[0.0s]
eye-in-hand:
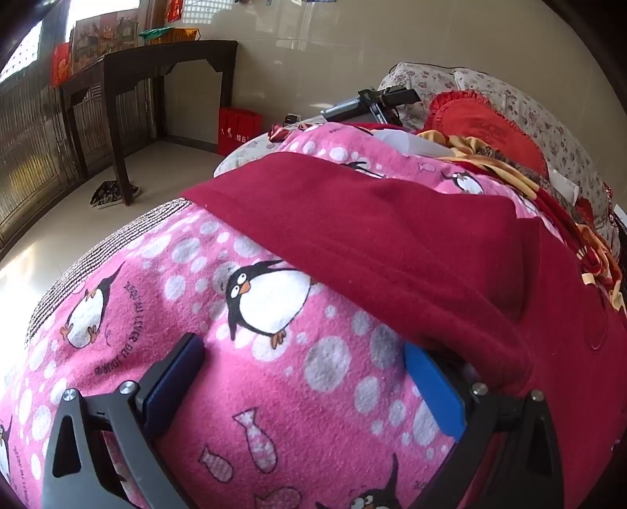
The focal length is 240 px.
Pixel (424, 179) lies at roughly 19.3 cm from the camera.
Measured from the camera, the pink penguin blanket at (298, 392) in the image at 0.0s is 8.1 cm away.
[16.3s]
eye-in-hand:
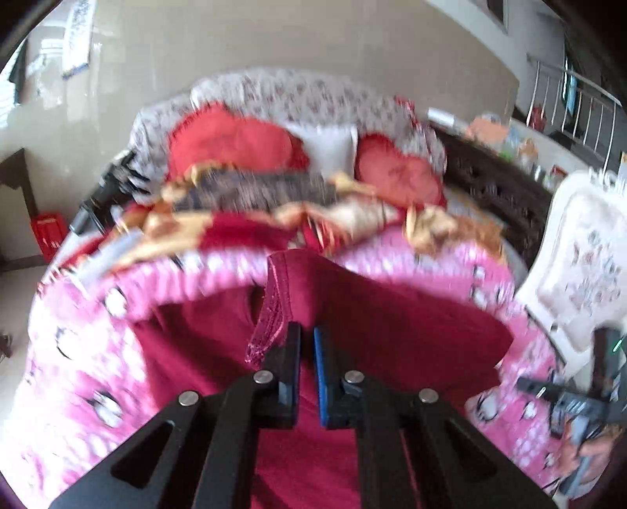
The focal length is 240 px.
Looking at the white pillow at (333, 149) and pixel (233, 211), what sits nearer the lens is pixel (233, 211).
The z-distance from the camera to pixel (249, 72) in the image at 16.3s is 62.0 cm.
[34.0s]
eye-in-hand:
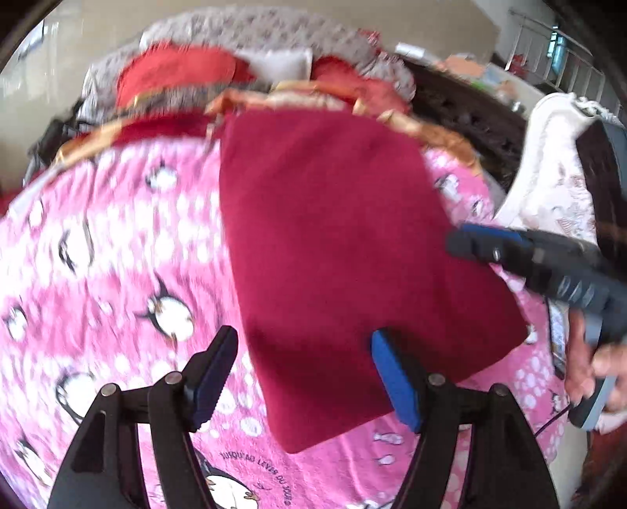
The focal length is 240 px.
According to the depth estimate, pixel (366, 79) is 65.4 cm from the camera.
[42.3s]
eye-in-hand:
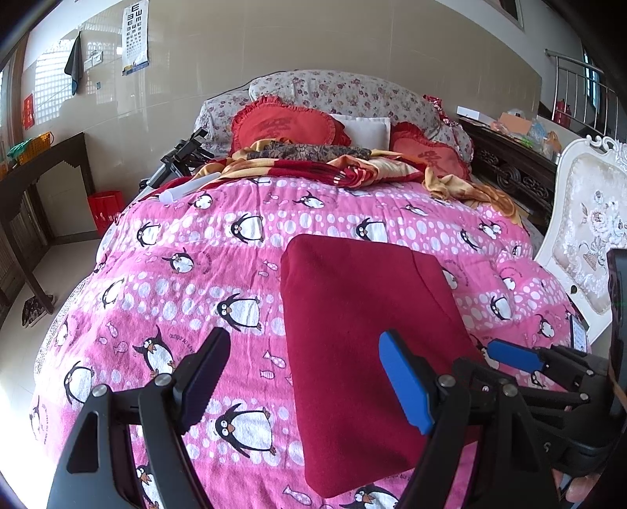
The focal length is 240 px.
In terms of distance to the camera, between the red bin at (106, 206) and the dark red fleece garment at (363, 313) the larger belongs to the red bin.
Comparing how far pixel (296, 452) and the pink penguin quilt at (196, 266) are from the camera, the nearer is pixel (296, 452).
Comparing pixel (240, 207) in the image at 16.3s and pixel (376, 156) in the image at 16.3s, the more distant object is pixel (376, 156) in the image at 16.3s.
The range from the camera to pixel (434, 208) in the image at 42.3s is 40.5 cm.
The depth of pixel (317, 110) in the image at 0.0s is 104.2 cm.
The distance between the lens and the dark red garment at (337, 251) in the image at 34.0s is 14.3 cm.
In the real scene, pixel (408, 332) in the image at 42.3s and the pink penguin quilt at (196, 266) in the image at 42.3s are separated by 26.4 cm, point to point.
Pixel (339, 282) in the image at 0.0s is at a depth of 10.4 cm.
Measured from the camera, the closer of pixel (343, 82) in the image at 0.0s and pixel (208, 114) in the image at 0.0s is pixel (343, 82) in the image at 0.0s.
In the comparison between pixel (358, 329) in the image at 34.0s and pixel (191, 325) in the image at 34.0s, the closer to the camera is pixel (358, 329) in the image at 34.0s.
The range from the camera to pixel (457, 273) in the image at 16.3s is 36.7 cm.
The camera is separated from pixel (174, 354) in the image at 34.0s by 14.4 cm.
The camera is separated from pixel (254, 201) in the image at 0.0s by 16.3 cm.
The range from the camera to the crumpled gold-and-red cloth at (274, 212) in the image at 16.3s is 38.0 cm.
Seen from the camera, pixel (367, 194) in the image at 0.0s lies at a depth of 15.8 cm.
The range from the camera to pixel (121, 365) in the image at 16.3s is 20.1 cm.
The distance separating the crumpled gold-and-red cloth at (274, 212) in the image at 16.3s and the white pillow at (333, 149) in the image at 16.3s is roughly 44.3 cm.
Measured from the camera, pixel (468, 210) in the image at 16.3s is 88.1 cm away.
